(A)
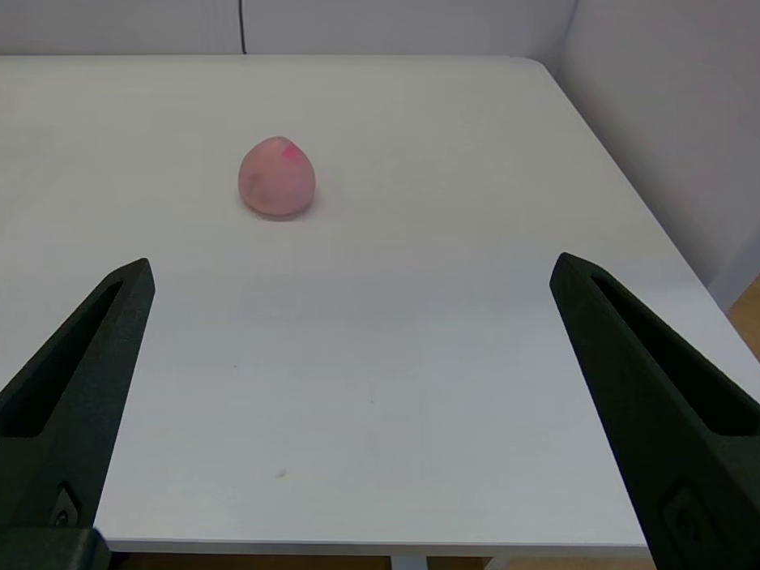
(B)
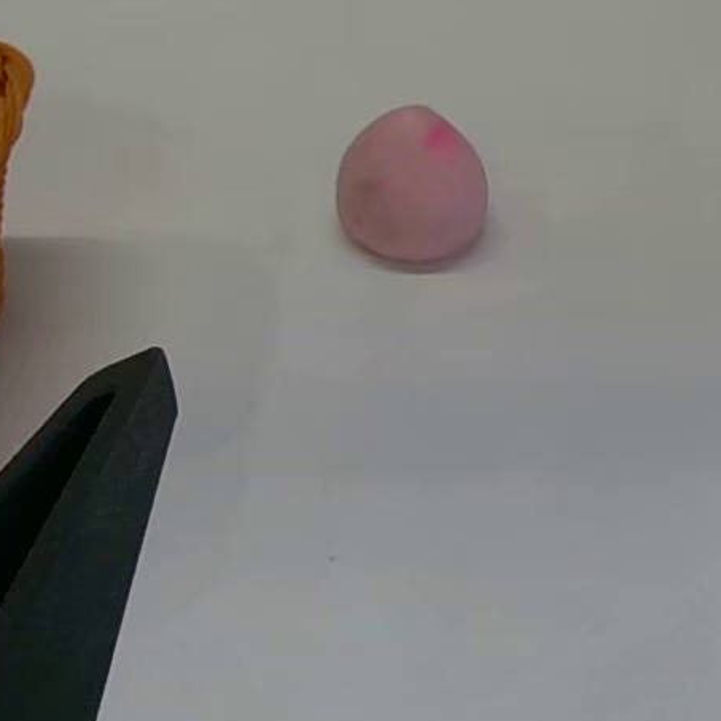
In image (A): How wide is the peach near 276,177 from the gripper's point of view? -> 6.0 cm
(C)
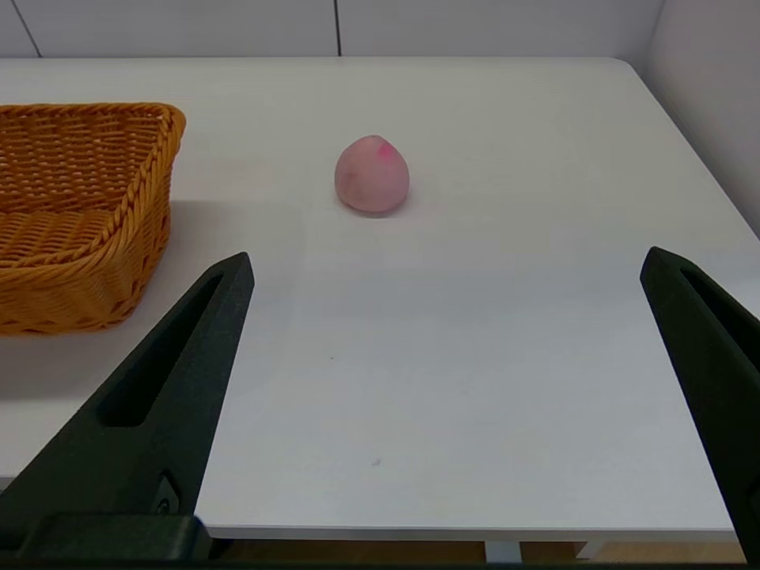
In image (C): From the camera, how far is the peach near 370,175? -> 39.4 cm
